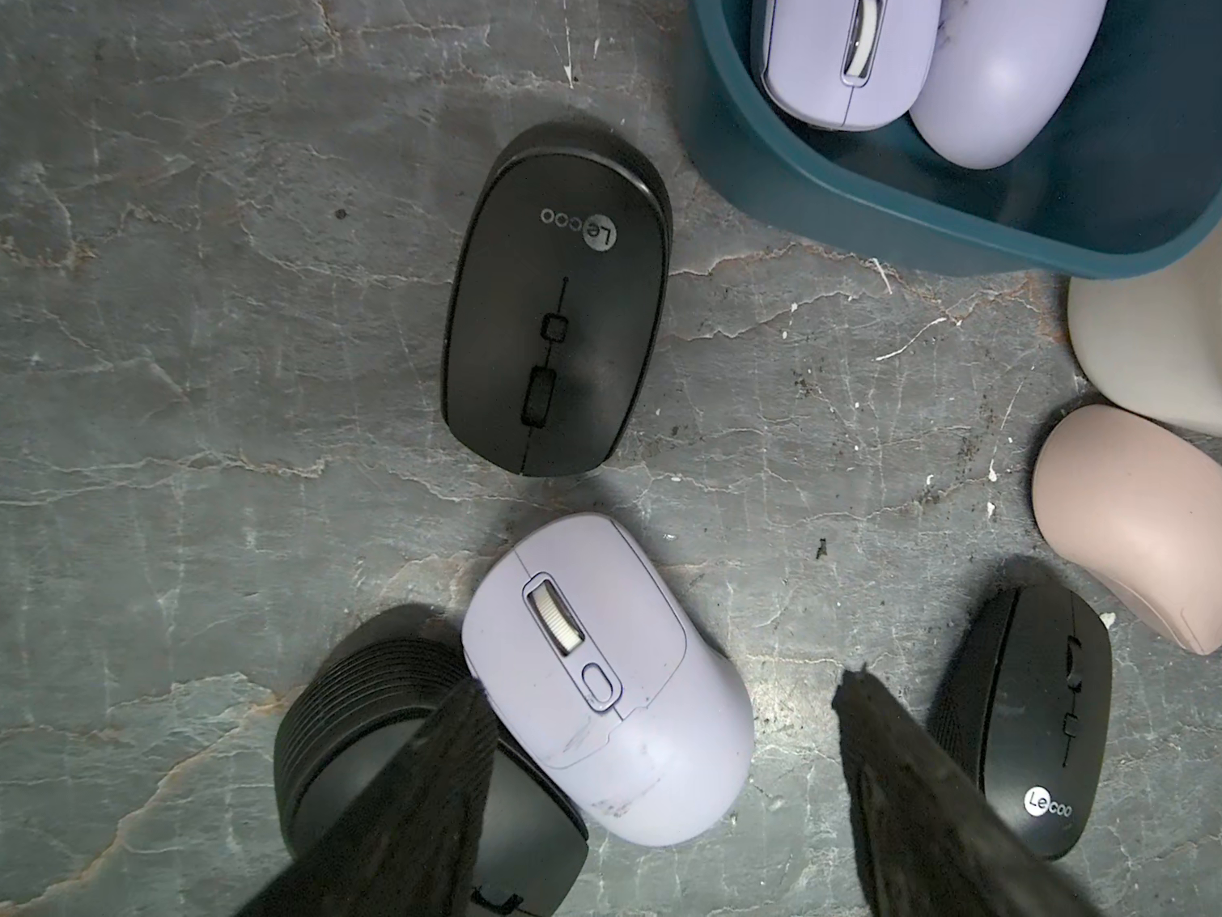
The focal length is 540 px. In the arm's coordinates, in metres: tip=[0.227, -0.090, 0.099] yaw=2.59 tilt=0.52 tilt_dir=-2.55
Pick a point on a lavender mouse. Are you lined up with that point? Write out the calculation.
Lavender mouse: at (607, 685)
Where the gripper would land: (617, 600)
Error right in the picture ≈ -0.004 m
Error up in the picture ≈ -0.021 m
Picture right, in the arm's axes = (cos(yaw), sin(yaw)) = (cos(2.59), sin(2.59)) = (-0.852, 0.524)
Picture up, in the arm's axes = (-sin(yaw), cos(yaw)) = (-0.524, -0.852)
Move = error right × picture right + error up × picture up = -0.004 × (-0.852, 0.524) + (-0.021) × (-0.524, -0.852) = (0.014, 0.016) m
Goal = tip + move = (0.227, -0.090) + (0.014, 0.016) = (0.241, -0.074) m
Length of the move = √(0.014² + 0.016²) = 0.021 m
Lined up (within 0.02 m)? 0.021 ≥ 0.02, so no
